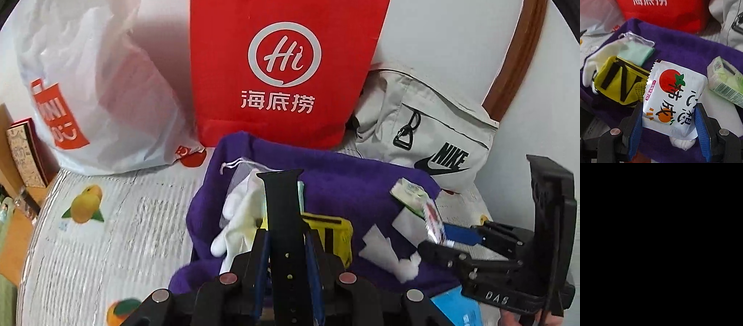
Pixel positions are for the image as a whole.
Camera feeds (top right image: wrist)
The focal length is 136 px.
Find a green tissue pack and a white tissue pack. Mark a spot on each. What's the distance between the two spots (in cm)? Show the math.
Green tissue pack: pixel (728, 80), depth ≈ 15.0 cm
White tissue pack: pixel (673, 98), depth ≈ 10.9 cm
Gap in the image plane ≈ 6.7 cm
Depth gap = 15.0 − 10.9 = 4.1 cm
Straight-line distance = √(gap in the image plane² + depth gap²) = √(6.7² + 4.1²) = 7.9 cm
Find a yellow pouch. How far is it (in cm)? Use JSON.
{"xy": [620, 80], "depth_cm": 22.1}
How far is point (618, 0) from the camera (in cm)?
30.8
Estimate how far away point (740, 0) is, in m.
0.178
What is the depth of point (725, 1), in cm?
20.4
